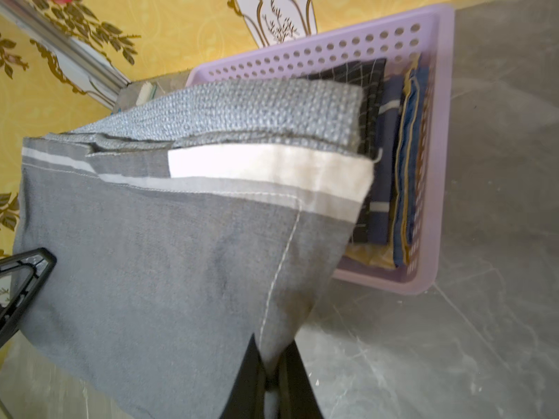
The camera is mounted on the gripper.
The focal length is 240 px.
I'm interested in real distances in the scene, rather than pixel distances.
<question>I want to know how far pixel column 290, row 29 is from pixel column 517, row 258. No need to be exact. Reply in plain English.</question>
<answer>They're about 0.44 m apart.</answer>
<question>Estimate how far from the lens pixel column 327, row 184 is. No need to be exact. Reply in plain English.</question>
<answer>The depth is 0.08 m.</answer>
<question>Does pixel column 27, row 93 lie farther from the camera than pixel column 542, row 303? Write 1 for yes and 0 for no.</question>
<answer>1</answer>
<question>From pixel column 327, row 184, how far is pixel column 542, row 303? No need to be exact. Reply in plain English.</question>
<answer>It's about 0.25 m.</answer>
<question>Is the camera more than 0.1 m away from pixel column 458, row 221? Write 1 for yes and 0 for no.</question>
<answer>1</answer>
